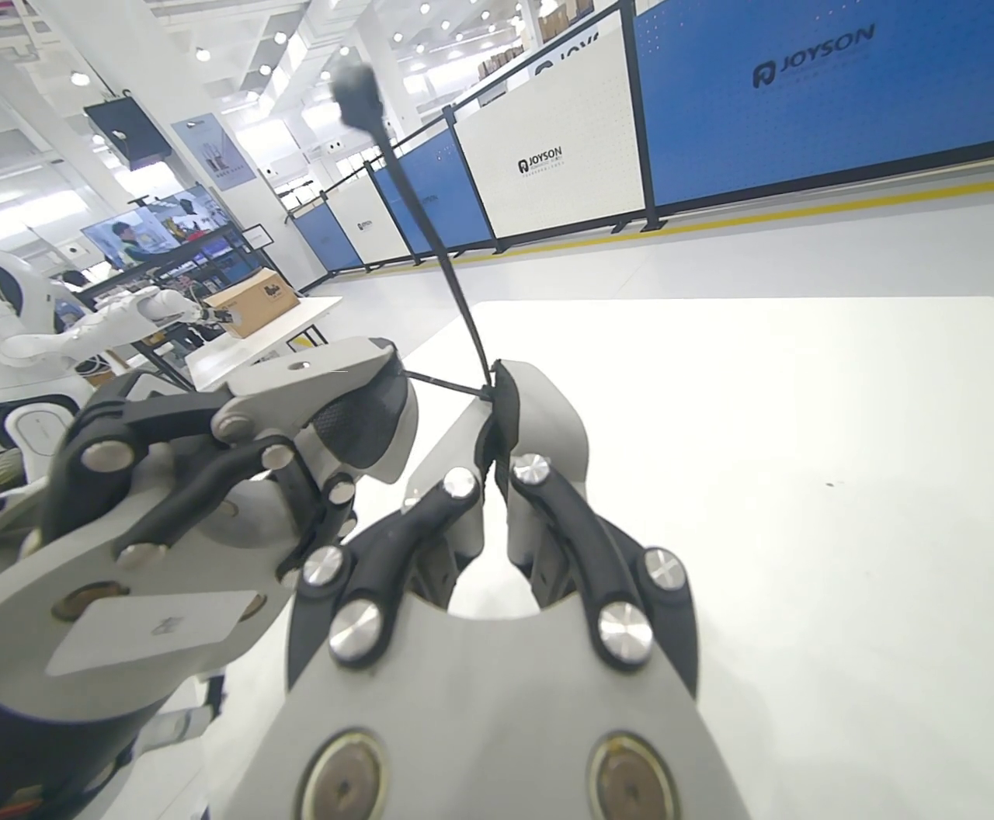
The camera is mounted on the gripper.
Prompt: Grasp planning: width of the hanging poster seen at 214,152? A rough figure will do.
Response: 46 centimeters

Prompt: Compare the depth of the cardboard box seen at 253,302 and the hanging poster seen at 214,152; which is closer to the camera?
Response: the cardboard box

Prompt: Now find how far the hanging poster seen at 214,152 is from the cardboard box seen at 253,302. A rough figure will do.
Response: 441 centimeters

